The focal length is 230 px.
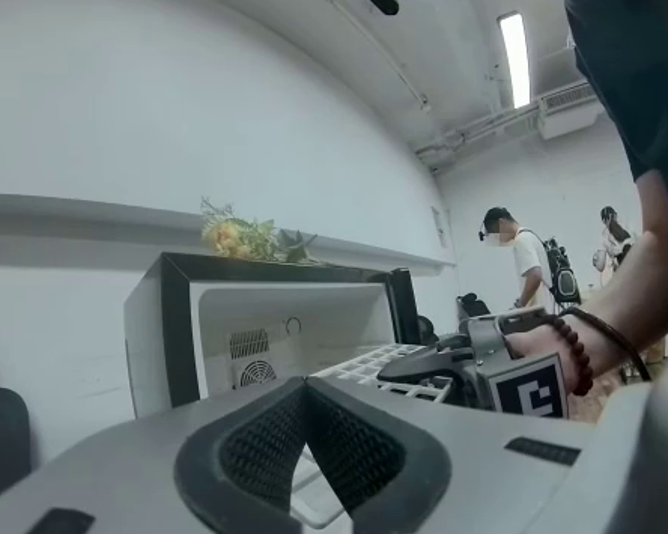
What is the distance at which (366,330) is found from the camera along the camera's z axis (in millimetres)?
464

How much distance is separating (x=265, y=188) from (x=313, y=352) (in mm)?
676

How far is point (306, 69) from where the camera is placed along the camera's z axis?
4.490 ft

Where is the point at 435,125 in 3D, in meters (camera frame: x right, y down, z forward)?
(1.271, -1.705, 2.429)

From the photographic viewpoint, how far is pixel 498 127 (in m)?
2.53

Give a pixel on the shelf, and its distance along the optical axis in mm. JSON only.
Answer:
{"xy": [369, 367], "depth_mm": 275}

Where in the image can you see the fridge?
[256, 319]

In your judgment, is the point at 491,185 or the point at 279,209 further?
the point at 491,185

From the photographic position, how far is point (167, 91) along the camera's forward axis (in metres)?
0.59

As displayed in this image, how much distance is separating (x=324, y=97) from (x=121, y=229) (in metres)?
1.59

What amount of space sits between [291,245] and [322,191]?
2.953ft

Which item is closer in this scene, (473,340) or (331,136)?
(473,340)

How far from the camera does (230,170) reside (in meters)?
0.76

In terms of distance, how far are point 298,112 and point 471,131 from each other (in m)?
2.70

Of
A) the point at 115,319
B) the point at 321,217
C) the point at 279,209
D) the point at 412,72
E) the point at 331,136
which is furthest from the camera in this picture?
the point at 412,72

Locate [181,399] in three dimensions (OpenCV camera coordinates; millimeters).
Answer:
(-104, 94, 124)

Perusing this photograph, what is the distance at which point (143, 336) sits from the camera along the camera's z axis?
0.574 feet

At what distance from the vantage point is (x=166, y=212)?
22.20 inches

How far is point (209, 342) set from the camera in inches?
13.01
